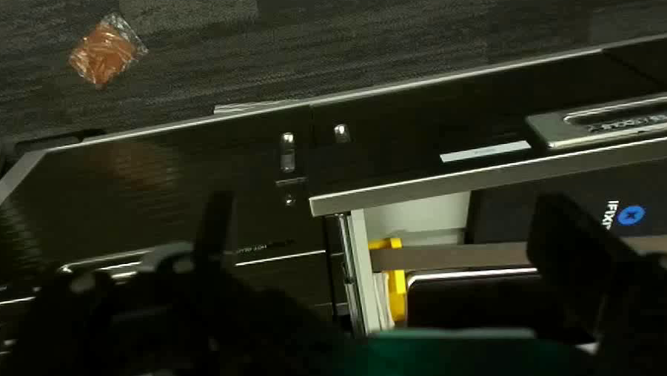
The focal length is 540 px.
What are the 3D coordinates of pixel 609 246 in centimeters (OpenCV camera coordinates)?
(6.4, 1.4, 13.3)

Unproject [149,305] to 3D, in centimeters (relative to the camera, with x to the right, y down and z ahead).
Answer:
(-3.8, 2.4, 10.8)

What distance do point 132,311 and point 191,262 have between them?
0.61 inches

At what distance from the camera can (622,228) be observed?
20.85 inches

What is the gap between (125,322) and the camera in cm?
10.6

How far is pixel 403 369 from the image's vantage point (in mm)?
81

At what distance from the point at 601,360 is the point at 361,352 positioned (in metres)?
0.034

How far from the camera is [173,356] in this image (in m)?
0.114

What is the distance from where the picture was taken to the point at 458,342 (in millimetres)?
97

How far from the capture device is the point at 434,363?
9.0 centimetres

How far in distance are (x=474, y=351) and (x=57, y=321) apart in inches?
2.85

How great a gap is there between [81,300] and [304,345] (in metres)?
0.045

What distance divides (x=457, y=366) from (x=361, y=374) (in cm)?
2.3

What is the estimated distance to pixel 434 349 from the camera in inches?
3.73

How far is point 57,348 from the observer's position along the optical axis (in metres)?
0.085

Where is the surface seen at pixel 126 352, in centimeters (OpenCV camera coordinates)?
(-4.3, 3.4, 10.9)

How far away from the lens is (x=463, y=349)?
0.312ft
